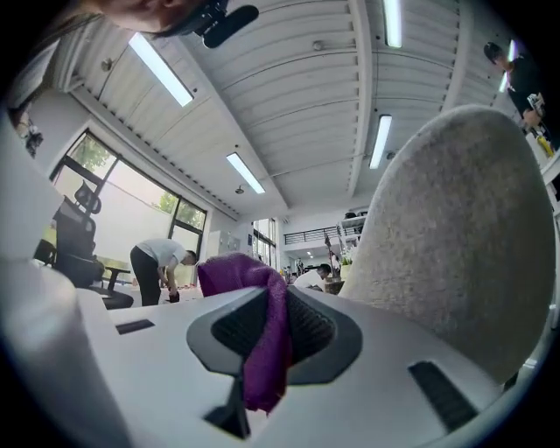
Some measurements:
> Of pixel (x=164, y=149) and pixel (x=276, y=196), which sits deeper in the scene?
pixel (x=276, y=196)
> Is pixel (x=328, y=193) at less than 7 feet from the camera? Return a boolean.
false
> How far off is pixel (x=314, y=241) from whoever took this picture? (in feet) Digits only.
18.7
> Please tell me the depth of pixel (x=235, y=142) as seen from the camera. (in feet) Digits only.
7.1
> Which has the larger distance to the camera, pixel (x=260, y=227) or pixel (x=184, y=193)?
pixel (x=260, y=227)
